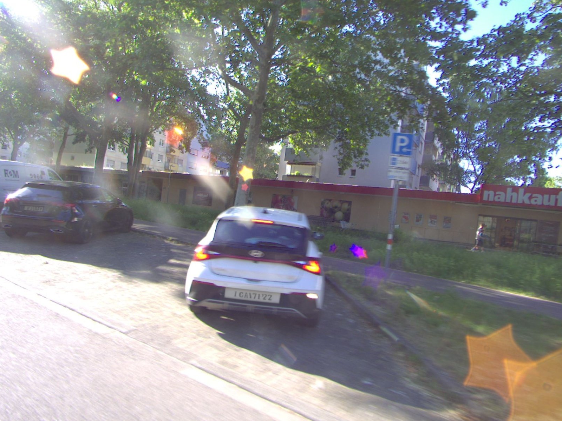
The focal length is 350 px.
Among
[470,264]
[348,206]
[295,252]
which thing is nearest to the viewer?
[295,252]

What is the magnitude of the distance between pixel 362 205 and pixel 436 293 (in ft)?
80.8

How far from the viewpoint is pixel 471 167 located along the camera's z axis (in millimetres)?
39305

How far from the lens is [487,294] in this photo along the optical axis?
287 inches

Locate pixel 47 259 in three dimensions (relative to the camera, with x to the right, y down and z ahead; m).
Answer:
(-4.56, 0.93, 6.85)

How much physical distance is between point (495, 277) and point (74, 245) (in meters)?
10.3

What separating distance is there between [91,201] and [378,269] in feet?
24.9

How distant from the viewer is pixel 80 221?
8.39 metres

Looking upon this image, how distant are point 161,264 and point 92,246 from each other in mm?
2411

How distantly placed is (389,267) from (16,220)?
9.21 m

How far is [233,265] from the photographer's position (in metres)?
4.17

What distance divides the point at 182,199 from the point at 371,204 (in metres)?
23.0

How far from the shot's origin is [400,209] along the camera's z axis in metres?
29.1

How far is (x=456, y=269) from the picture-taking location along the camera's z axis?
362 inches

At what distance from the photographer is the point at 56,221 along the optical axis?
7.95 m

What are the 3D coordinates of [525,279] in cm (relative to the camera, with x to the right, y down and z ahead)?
(581, 159, 808)

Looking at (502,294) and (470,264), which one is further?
(470,264)

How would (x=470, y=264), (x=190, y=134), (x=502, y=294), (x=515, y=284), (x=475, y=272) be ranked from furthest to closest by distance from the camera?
(x=190, y=134) → (x=470, y=264) → (x=475, y=272) → (x=515, y=284) → (x=502, y=294)

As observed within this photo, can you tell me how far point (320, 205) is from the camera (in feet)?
108

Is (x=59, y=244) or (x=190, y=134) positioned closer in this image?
(x=59, y=244)

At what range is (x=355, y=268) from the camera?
8.80 meters

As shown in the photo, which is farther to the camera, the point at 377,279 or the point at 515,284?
the point at 515,284

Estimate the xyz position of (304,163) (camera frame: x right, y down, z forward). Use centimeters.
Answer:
(238, -458, 3540)
